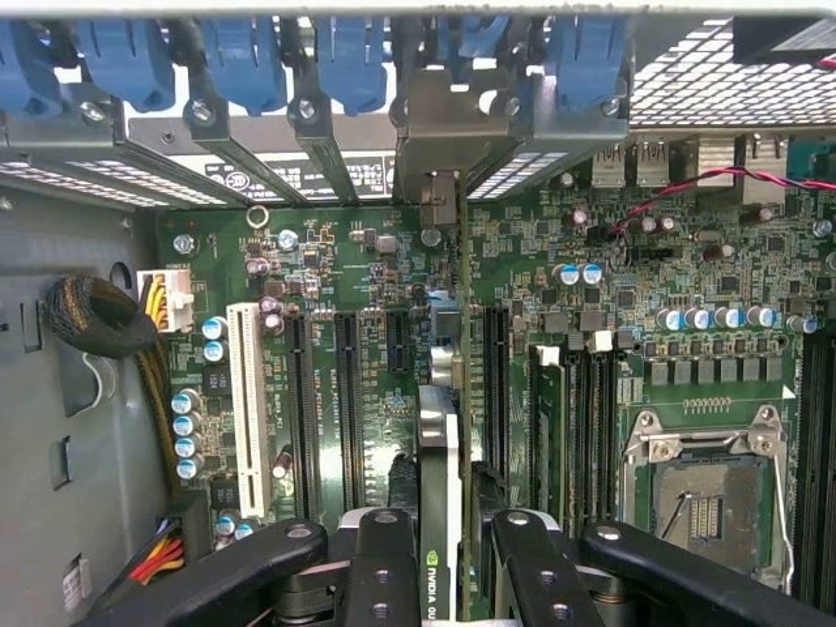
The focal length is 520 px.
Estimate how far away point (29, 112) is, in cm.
9.3
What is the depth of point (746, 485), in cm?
23.0
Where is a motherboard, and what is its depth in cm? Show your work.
Location: (631, 359)
Edge pixels: (171, 370), (809, 390)
Size in pixels = √((809 − 171)² + (390 − 370)²) = 638 px
Real size ≈ 27.9 cm
Distance = focal length × real size / size in pixels = 520 × 27.9 / 638 = 22.7 cm
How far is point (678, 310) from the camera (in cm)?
22.1
